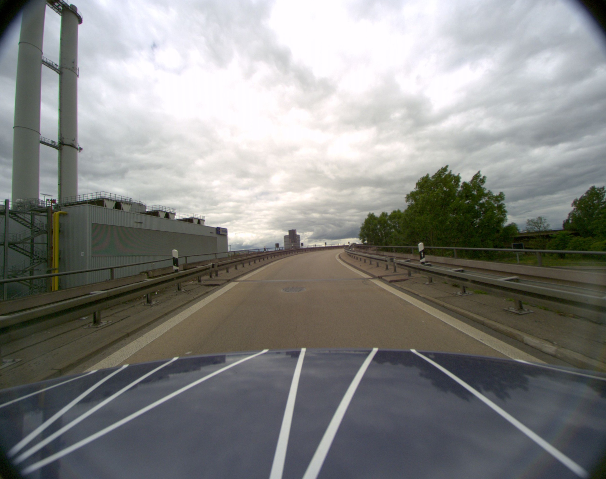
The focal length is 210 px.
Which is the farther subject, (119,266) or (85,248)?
(119,266)

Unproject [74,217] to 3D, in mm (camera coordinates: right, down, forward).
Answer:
(-34161, -3588, 31624)

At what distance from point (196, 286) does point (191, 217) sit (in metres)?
53.1

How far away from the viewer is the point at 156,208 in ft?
145

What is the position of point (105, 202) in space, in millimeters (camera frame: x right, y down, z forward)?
(-32349, -6360, 34658)

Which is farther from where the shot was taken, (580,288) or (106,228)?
(106,228)

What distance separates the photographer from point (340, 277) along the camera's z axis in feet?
33.3

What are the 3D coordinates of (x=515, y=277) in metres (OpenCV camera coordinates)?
(4.77, 0.81, 4.79)

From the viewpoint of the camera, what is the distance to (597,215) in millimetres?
47463

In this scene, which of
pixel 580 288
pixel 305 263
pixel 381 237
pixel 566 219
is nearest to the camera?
pixel 580 288

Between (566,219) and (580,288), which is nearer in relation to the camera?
(580,288)

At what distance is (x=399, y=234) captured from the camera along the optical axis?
2742cm

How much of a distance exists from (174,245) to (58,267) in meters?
17.2

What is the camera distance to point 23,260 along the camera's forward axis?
33688mm

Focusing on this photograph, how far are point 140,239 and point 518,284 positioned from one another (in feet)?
158

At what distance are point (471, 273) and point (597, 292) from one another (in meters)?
2.55

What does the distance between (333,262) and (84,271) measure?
36.5m

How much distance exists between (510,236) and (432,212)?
172 inches

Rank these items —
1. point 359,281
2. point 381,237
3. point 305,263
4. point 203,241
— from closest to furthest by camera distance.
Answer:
point 359,281, point 305,263, point 381,237, point 203,241

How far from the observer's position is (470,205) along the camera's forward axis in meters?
12.7

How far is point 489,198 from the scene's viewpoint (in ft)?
36.6

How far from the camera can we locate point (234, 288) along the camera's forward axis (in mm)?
7851

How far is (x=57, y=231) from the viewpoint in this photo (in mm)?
30848
